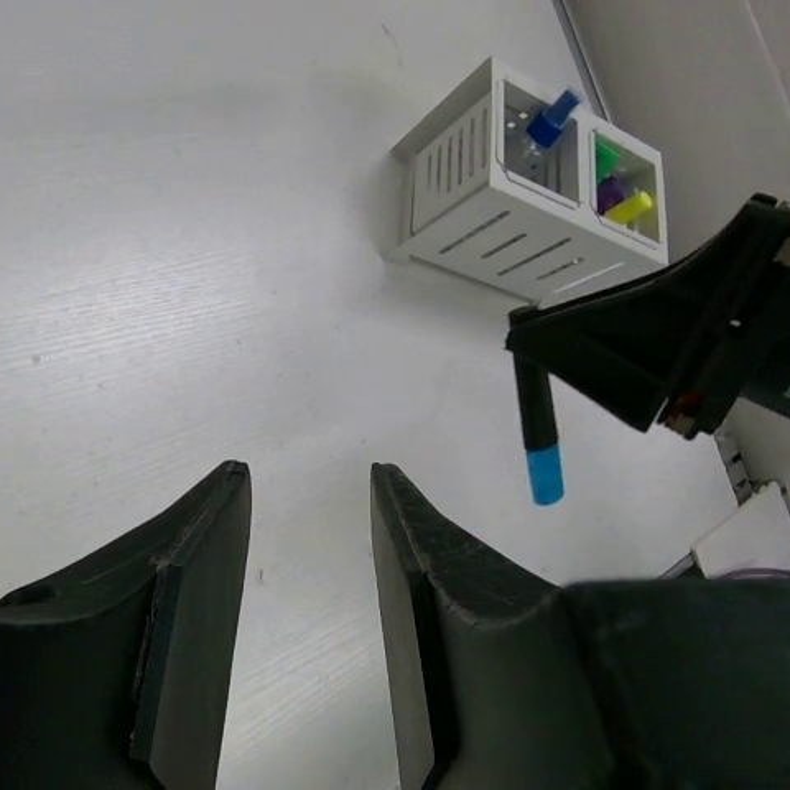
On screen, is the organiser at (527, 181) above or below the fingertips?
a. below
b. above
b.

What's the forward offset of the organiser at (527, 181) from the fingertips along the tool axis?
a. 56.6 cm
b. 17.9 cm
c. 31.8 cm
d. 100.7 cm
c.

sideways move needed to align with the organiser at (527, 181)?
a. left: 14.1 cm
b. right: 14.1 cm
b.

